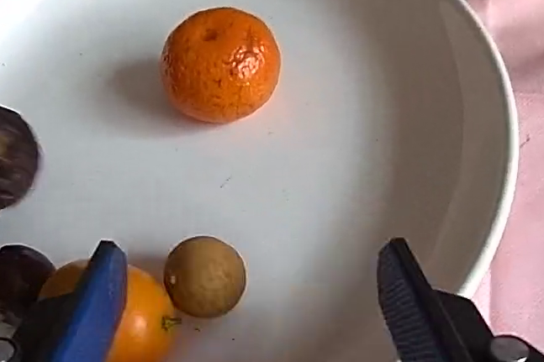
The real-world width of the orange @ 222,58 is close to 4.5 cm.
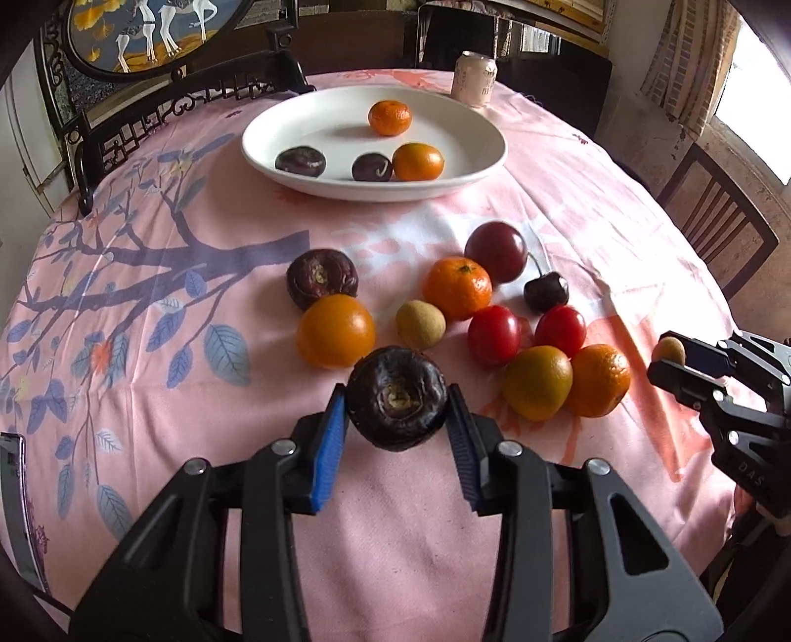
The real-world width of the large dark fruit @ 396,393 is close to 3.8 cm.
